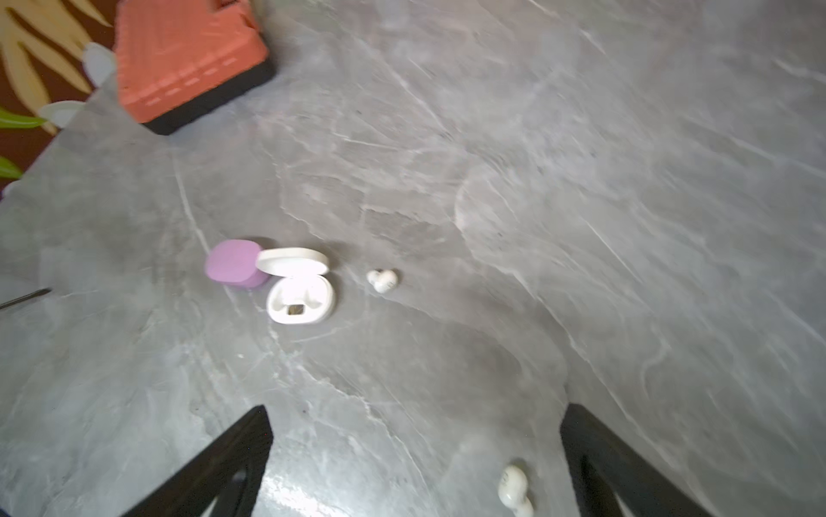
### Taking rightward in the camera view as positive, is the sideways position of the white earbud at 514,499 minus that of the gripper negative or positive?
Positive

### To shove the matte lilac pebble case at 230,268 toward the middle of the image, which side of it do you press on, right or left?
Left

